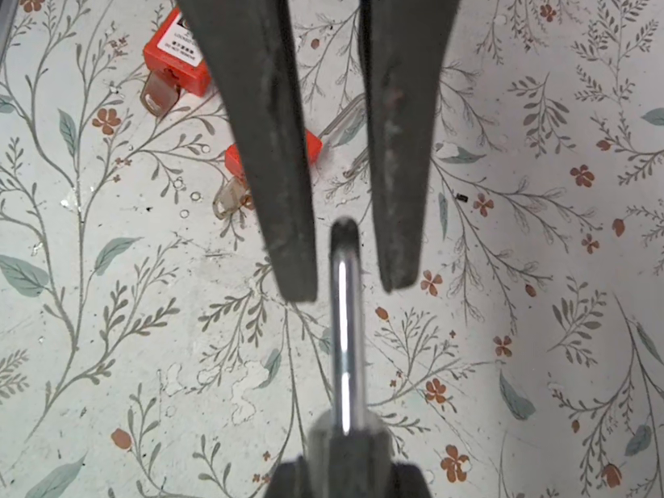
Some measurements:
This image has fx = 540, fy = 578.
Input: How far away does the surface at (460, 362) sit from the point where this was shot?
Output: 32.3 cm
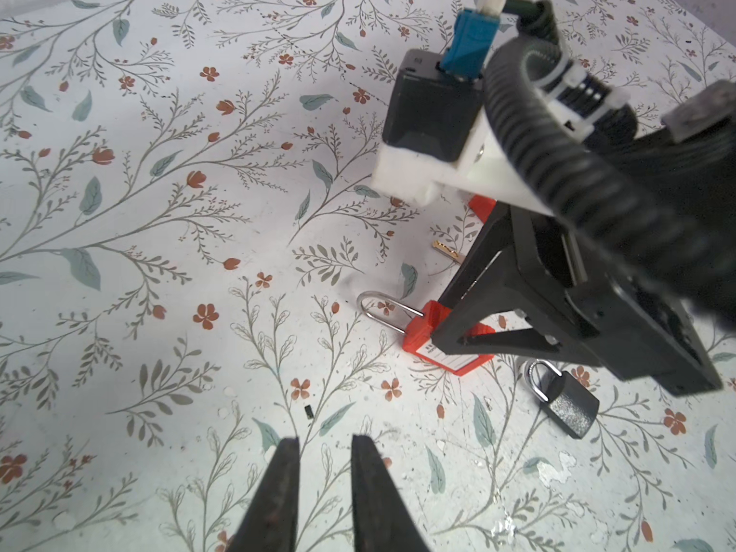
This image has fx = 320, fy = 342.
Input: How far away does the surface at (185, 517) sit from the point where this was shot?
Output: 17.4 cm
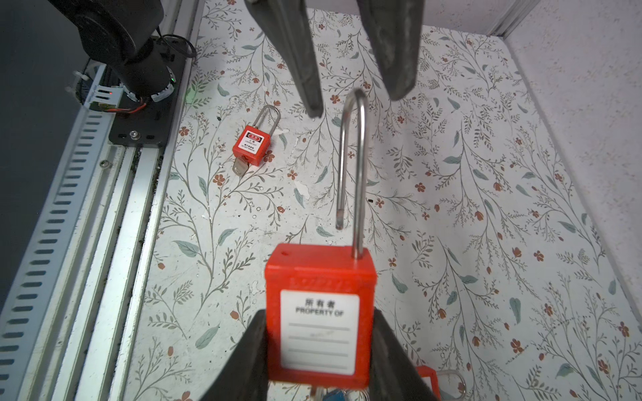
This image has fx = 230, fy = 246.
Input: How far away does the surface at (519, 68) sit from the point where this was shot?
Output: 54.2 cm
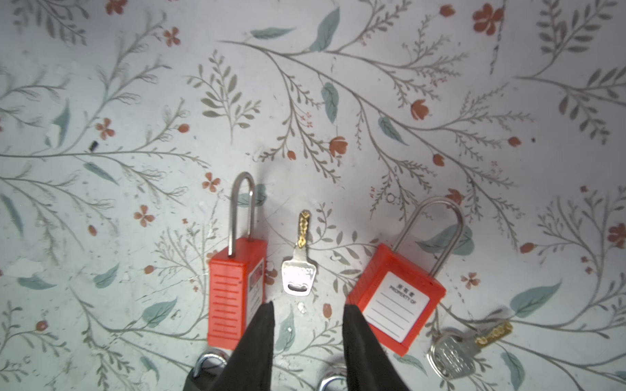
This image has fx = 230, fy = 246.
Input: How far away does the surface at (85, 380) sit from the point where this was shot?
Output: 17.8 cm
